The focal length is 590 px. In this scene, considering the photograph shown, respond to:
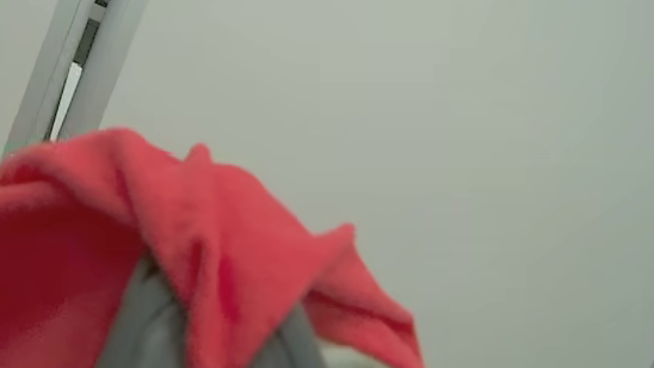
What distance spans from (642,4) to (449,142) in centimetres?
33.6

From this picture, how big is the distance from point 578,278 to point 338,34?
55.0 centimetres

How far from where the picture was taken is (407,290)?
2.585 feet

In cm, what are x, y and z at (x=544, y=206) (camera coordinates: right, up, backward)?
(29.0, -2.9, -86.1)

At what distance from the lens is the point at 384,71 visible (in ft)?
2.235

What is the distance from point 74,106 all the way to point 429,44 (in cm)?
40.5

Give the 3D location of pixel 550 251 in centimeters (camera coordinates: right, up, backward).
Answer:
(30.8, -9.4, -89.3)

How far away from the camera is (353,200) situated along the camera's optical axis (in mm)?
711

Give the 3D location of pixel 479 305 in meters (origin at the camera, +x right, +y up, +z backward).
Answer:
(0.203, -0.166, -0.858)

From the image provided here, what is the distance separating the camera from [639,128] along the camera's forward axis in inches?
35.61

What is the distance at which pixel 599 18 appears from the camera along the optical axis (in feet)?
2.656

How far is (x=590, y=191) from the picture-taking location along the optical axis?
895 mm

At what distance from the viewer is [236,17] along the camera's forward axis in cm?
58.2

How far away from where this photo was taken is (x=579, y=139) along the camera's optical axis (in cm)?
85.6

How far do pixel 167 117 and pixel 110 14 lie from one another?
0.116 metres

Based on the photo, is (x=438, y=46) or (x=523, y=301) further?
(x=523, y=301)

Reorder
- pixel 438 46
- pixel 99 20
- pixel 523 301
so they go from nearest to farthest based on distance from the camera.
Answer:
pixel 99 20, pixel 438 46, pixel 523 301

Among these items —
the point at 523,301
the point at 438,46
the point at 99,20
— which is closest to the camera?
the point at 99,20

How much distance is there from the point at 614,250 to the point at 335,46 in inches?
22.62

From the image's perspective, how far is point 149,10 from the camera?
53.9cm

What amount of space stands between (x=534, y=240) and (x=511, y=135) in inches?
6.57
